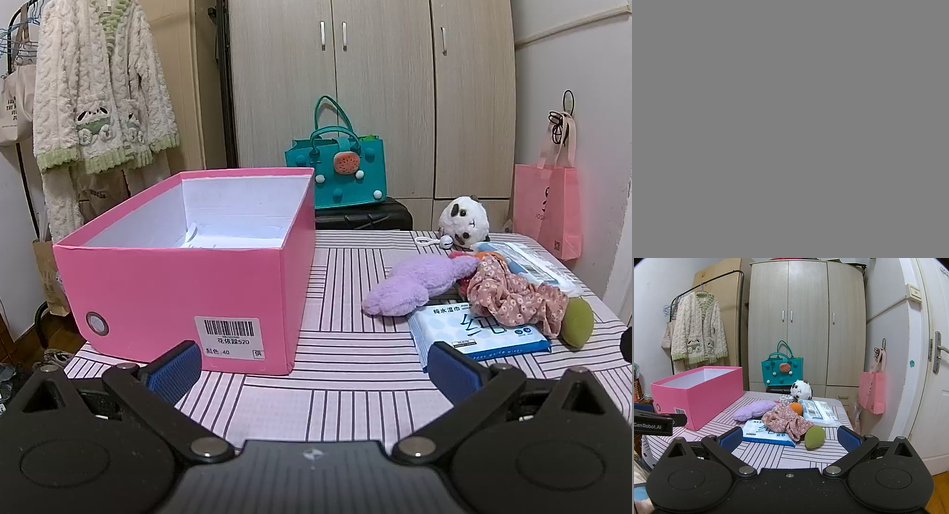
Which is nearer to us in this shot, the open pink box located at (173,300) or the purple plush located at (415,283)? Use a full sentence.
Looking at the open pink box located at (173,300) and the purple plush located at (415,283), the camera sits closer to the open pink box.
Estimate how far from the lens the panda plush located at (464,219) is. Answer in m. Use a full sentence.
The estimated depth of the panda plush located at (464,219) from the camera is 0.457m.
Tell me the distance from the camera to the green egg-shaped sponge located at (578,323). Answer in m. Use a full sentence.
The picture puts the green egg-shaped sponge located at (578,323) at a depth of 0.261m.
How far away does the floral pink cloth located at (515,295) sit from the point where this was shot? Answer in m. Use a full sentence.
The z-distance from the camera to the floral pink cloth located at (515,295) is 0.285m.
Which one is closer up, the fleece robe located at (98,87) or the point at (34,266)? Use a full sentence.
The fleece robe located at (98,87) and the point at (34,266) differ in depth, and the closer of them is the fleece robe located at (98,87).
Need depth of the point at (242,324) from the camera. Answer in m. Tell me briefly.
The depth at the point at (242,324) is 0.248m.
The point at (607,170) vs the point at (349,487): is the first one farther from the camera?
Yes
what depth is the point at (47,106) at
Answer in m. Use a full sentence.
From the viewpoint of this photo, the point at (47,106) is 0.681m away.
